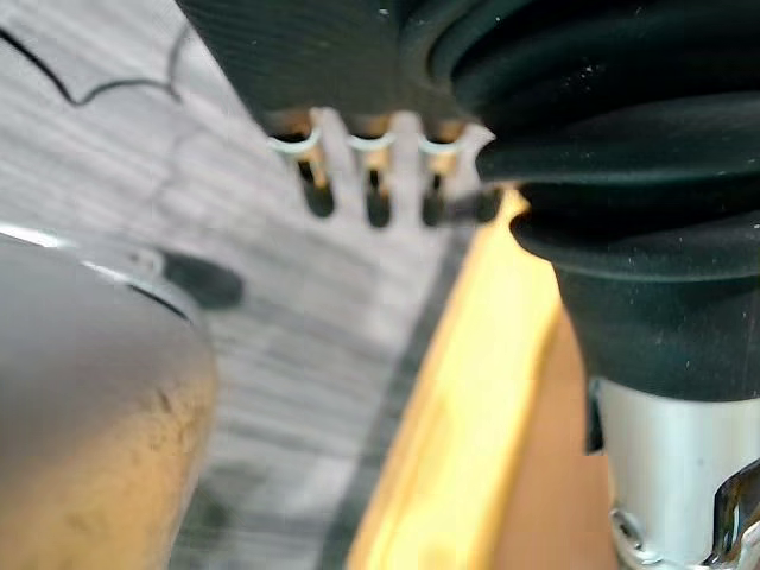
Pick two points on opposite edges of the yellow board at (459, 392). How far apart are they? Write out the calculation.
True size ≈ 17.0 cm
Edge pixels: (419, 376), (528, 419)
Size in pixels = √((528 − 419)² + (419 − 376)²) = 117 px
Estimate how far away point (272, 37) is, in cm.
7.5
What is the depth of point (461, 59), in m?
0.067
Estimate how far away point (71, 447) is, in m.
0.096
